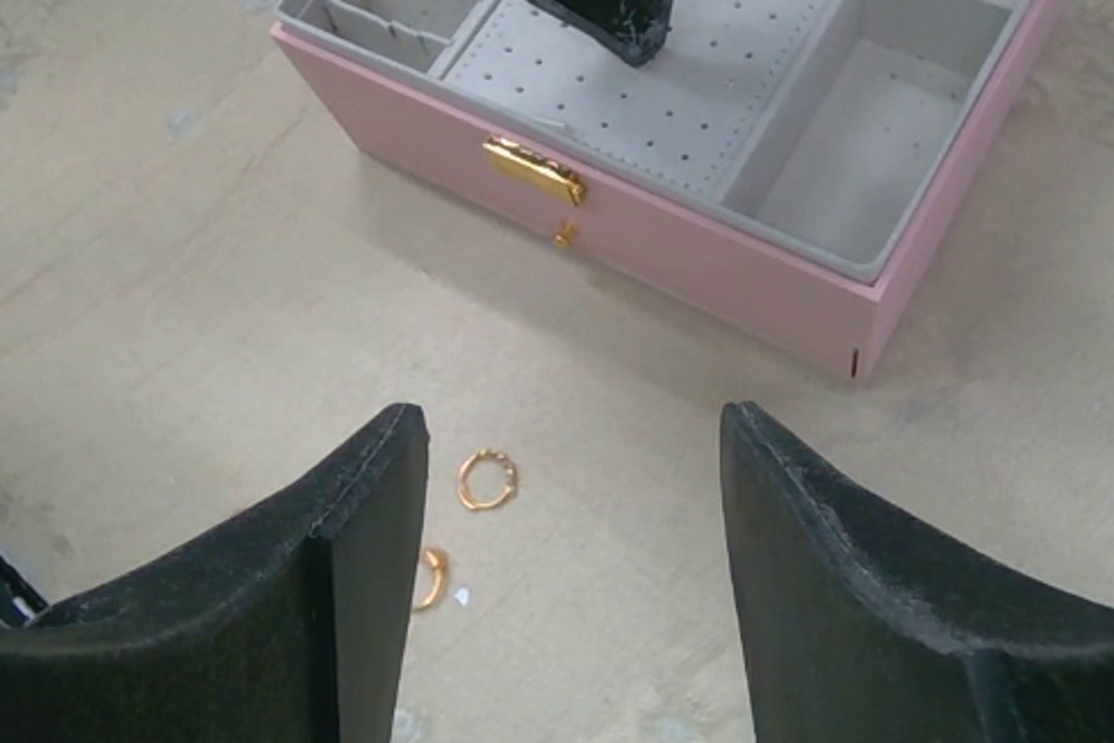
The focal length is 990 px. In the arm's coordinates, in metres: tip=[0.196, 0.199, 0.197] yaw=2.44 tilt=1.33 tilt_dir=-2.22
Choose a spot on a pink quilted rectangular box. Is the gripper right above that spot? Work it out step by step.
Pink quilted rectangular box: at (746, 167)
Where the gripper would land: (703, 604)
Offset right in the image ≈ 0.027 m
Offset up in the image ≈ 0.113 m
Image right, in the arm's axes = (cos(yaw), sin(yaw)) = (cos(2.44), sin(2.44)) = (-0.764, 0.645)
Image up, in the arm's axes = (-sin(yaw), cos(yaw)) = (-0.645, -0.764)
Move = offset right × image right + offset up × image up = 0.027 × (-0.764, 0.645) + 0.113 × (-0.645, -0.764) = (-0.094, -0.069) m
New position = tip + move = (0.196, 0.199) + (-0.094, -0.069) = (0.102, 0.130) m
Distance to move = √((-0.094)² + (-0.069)²) = 0.117 m
Lined up (within 0.02 m)? 0.117 ≥ 0.02, so no
